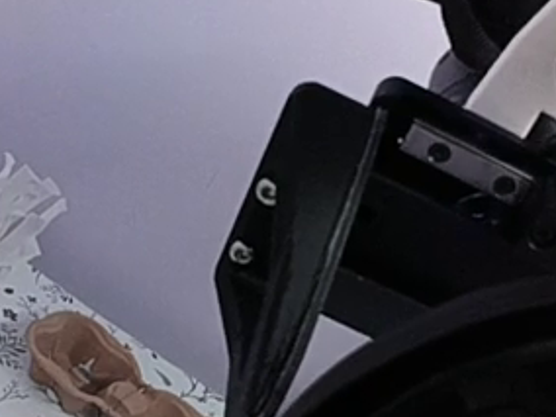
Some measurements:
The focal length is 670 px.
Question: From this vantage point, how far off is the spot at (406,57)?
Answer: 67.4 cm

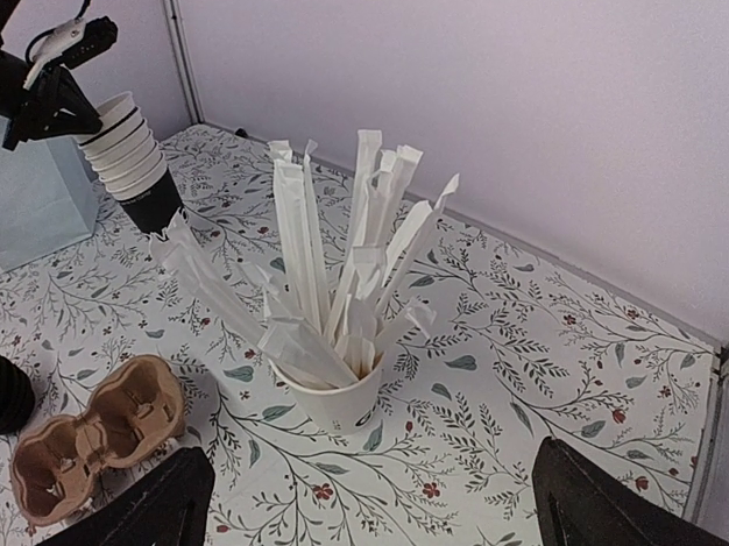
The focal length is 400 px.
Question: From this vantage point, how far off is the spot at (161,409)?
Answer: 35.0 cm

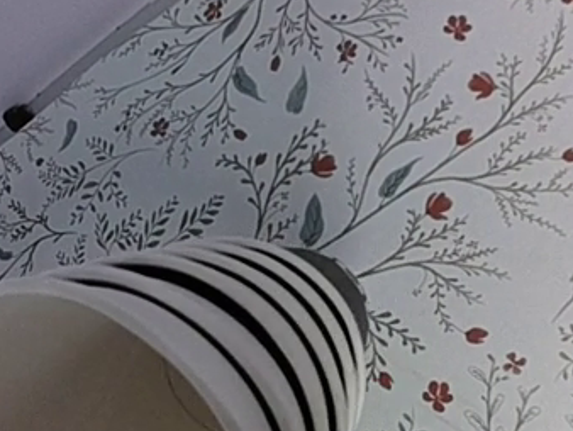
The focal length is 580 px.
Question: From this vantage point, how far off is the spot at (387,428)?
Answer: 31.0 cm

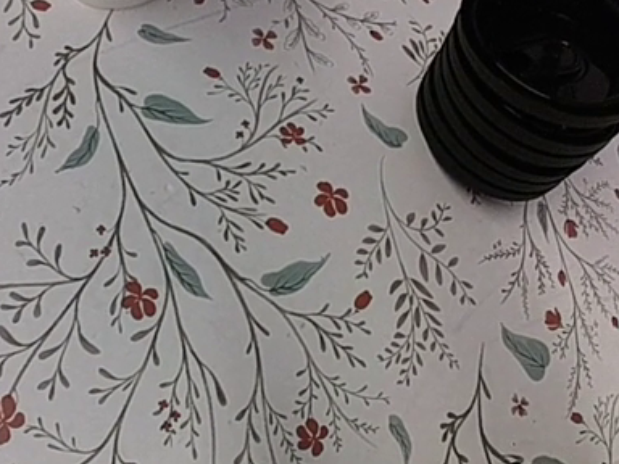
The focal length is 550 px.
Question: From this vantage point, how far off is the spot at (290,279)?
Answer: 23.1 cm

